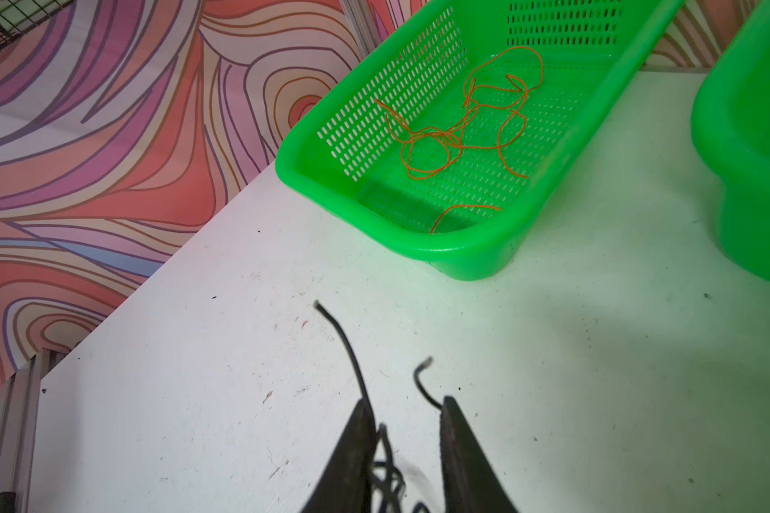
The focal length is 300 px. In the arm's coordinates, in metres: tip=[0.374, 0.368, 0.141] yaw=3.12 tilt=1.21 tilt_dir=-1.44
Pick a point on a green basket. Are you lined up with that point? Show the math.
Green basket: pixel (592, 19)
Going straight down, the gripper lands at: (472, 465)
Error right in the picture ~ 0.201 m
Error up in the picture ~ 0.367 m
Picture right, in the arm's axes = (cos(yaw), sin(yaw)) = (cos(3.12), sin(3.12)) = (-1.000, 0.022)
Picture up, in the arm's axes = (-sin(yaw), cos(yaw)) = (-0.022, -1.000)
Move = error right * picture right + error up * picture up = 0.201 * (-1.000, 0.022) + 0.367 * (-0.022, -1.000) = (-0.209, -0.363) m
New position = tip + move = (0.374, 0.368) + (-0.209, -0.363) = (0.165, 0.005) m
Distance to move = sqrt((-0.209)**2 + (-0.363)**2) = 0.419 m
Lined up (within 0.02 m)? 0.419 >= 0.02, so no
